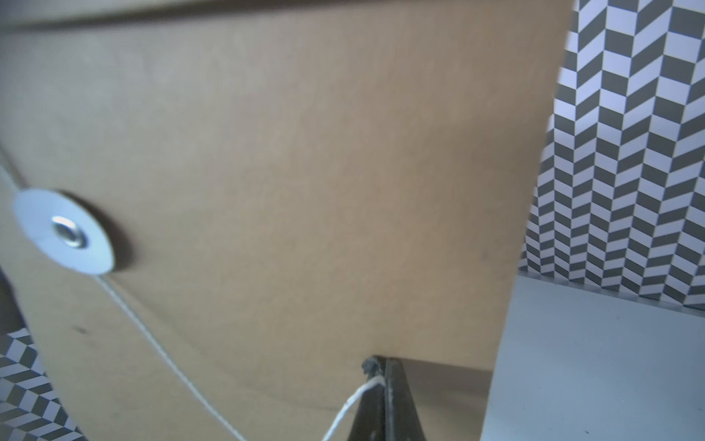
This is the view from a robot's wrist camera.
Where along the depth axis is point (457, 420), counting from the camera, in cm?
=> Approximately 9.9 cm
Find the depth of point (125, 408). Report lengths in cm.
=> Approximately 14.8 cm
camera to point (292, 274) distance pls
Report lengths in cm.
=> Approximately 8.1 cm
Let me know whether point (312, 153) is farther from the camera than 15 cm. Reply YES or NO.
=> NO
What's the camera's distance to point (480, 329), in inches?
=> Approximately 3.1 in
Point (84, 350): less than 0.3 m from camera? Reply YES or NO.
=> YES
